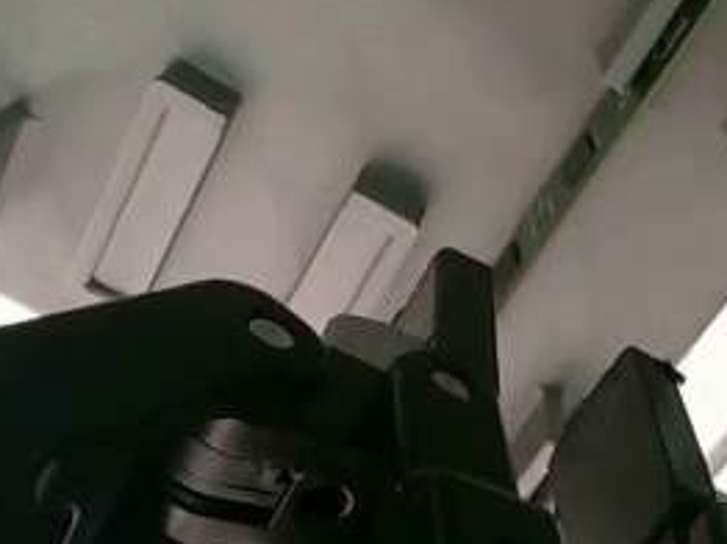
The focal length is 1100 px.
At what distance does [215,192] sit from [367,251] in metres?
0.038

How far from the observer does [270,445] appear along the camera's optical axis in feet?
0.345

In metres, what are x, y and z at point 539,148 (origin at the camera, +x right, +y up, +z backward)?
(0.039, 0.027, -0.245)

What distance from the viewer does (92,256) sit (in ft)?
0.853

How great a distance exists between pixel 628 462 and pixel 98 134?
0.529 ft

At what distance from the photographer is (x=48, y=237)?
27.0 cm

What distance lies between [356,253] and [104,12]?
0.073 m

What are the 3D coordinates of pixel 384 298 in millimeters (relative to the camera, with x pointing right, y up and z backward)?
(5, -7, -262)

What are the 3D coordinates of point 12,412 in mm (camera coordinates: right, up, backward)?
(-28, -11, -89)

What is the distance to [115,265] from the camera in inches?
10.33

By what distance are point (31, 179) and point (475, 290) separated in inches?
5.93

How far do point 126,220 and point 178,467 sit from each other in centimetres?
16.0

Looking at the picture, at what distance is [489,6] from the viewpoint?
0.235 m

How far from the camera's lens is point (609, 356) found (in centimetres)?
26.4

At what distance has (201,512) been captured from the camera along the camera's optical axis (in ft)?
0.349

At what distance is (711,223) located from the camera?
24.7cm

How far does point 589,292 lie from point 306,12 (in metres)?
0.089

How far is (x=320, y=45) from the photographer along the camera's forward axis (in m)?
0.243
